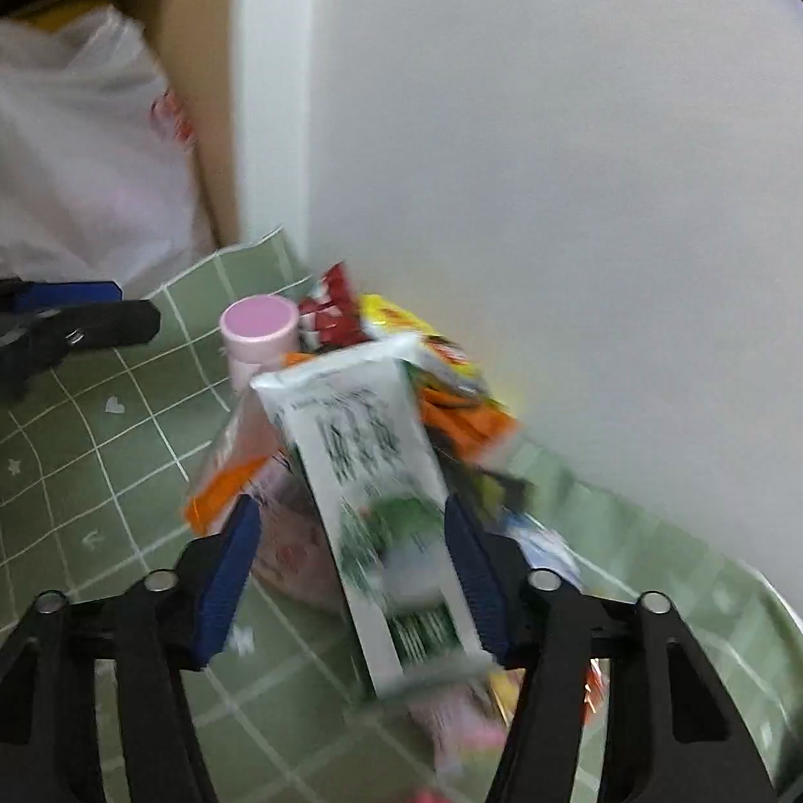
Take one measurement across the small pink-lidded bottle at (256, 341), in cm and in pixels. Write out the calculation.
Real size ≈ 4.5 cm
Edge pixels: (225, 348), (298, 333)
Size in the image = √((298 - 225)² + (348 - 333)²) = 75 px
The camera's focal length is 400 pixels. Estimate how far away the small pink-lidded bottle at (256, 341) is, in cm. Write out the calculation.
Distance = focal length × real size / size in the image = 400 × 4.5 / 75 = 24.0 cm
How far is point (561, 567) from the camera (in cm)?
19.3
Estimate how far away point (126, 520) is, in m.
0.207
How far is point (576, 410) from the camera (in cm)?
20.4
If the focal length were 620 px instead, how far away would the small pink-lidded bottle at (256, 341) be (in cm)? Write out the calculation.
Distance = focal length × real size / size in the image = 620 × 4.5 / 75 = 37.2 cm
